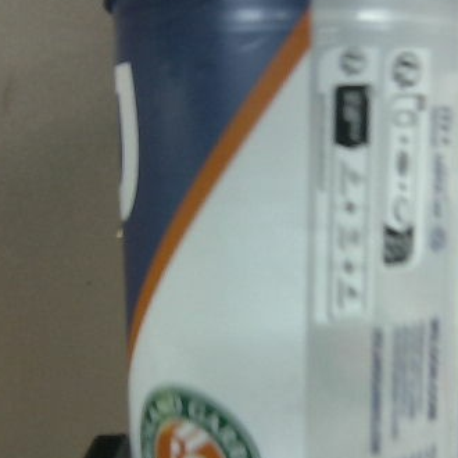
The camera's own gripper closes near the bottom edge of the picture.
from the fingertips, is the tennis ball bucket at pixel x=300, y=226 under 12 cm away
Yes
